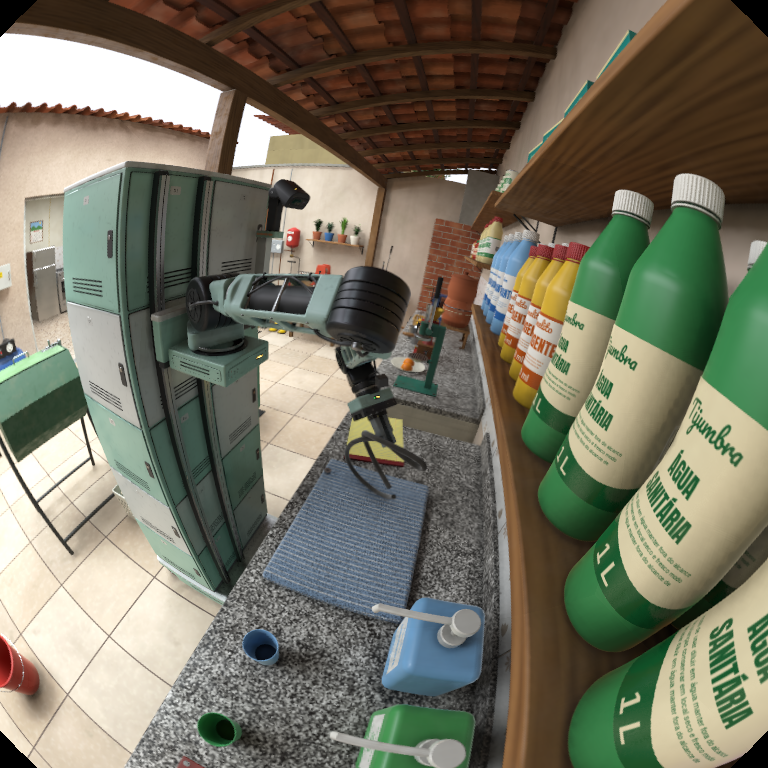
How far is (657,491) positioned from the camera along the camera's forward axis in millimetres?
98

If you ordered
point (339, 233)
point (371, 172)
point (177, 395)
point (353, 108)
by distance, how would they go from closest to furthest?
point (177, 395) → point (353, 108) → point (371, 172) → point (339, 233)

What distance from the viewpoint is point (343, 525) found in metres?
0.769

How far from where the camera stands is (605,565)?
0.112m

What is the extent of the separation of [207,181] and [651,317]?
825mm

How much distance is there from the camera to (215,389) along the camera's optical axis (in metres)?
0.883

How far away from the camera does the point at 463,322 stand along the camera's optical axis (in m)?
2.318

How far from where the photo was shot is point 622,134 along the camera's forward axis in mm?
172

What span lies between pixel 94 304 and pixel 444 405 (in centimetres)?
144.8

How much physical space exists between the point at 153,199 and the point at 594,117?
0.736m

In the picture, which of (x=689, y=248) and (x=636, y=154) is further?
(x=636, y=154)

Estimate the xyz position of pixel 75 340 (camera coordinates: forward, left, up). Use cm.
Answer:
(57.0, 87.7, 12.4)

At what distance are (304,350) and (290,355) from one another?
263mm

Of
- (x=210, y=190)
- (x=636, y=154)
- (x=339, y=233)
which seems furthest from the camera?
(x=339, y=233)

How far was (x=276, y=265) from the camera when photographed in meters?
4.469

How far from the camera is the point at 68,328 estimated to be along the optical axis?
335.9 centimetres

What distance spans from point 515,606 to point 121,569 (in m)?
1.940

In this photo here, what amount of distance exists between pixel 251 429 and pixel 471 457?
2.917 feet

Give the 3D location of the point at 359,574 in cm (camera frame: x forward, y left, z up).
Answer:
(64.3, 5.8, -45.1)

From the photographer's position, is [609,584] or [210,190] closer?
[609,584]

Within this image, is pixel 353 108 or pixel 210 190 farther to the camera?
pixel 353 108

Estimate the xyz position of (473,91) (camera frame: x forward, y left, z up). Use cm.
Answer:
(129.1, -56.5, 184.5)

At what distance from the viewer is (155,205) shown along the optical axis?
442 millimetres
